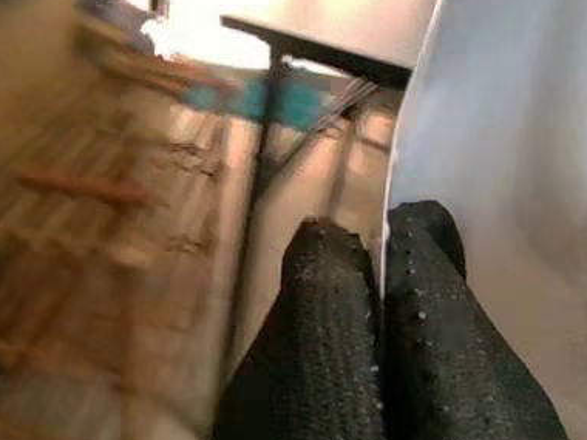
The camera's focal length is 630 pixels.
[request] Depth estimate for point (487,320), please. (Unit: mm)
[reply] 71mm
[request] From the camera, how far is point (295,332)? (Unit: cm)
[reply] 6.5cm
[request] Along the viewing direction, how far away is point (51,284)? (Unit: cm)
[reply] 85.7cm
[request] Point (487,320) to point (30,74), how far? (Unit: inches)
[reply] 37.8in
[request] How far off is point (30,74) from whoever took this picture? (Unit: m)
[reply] 0.912m
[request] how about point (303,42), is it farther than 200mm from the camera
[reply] yes
